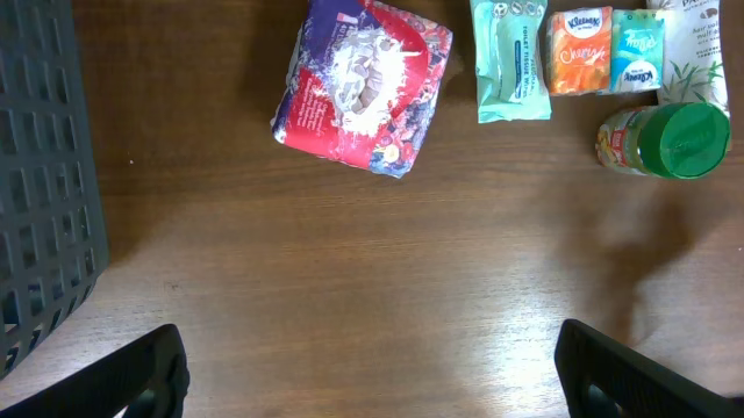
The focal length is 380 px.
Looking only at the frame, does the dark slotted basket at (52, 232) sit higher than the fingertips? Yes.
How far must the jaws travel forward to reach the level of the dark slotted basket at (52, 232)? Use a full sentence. To be level with the dark slotted basket, the gripper must still advance 17.2 cm.
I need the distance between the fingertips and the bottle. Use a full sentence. Distance from the claw tips to the bottle is estimated at 34.7 cm.
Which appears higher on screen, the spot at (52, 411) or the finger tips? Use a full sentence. In the image, the finger tips appear higher than the spot at (52, 411).
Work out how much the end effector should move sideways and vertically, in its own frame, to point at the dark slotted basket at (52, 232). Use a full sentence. To line the gripper up with the dark slotted basket at (52, 232) in its own frame, it should move 23.9 cm left and 6.6 cm down.
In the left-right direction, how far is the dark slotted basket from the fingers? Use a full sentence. Compared with the fingertips, the dark slotted basket sits off to the side by 23.9 cm left.
